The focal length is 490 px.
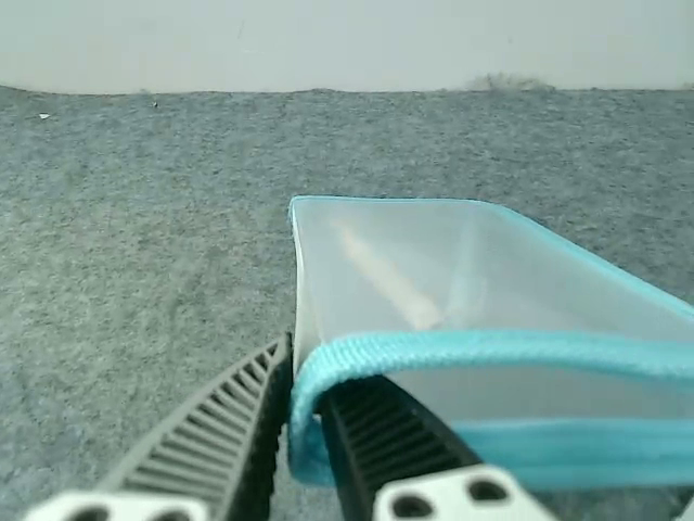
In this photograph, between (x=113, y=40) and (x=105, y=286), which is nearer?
(x=105, y=286)

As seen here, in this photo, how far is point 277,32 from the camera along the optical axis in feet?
1.39

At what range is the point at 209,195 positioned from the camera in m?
0.35

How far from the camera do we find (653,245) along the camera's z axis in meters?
0.28

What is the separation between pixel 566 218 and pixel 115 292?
0.27 m

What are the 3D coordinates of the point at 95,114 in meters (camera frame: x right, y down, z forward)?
(-0.228, -0.135, 0.451)

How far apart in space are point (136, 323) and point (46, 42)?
1.128 ft

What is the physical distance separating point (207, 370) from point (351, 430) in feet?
0.53

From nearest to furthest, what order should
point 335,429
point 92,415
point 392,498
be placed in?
point 392,498 → point 335,429 → point 92,415

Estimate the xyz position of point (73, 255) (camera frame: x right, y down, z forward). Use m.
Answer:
(-0.171, -0.004, 0.310)

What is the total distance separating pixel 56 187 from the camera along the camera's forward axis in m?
0.37

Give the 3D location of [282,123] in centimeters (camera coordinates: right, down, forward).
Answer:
(-5.3, -11.7, 41.5)

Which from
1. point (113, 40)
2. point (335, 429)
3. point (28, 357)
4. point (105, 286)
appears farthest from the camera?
point (113, 40)

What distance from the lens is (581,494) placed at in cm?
18.8

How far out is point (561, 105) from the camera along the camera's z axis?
40.3 cm

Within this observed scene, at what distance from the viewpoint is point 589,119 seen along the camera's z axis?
0.38m

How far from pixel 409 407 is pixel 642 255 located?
0.779 feet

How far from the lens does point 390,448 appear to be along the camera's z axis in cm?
8.8

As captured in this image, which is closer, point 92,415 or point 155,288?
point 92,415

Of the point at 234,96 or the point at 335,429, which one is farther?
the point at 234,96

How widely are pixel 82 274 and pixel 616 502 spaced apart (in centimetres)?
29.6

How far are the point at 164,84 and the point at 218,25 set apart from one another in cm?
8.3

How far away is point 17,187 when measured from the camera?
37.1cm
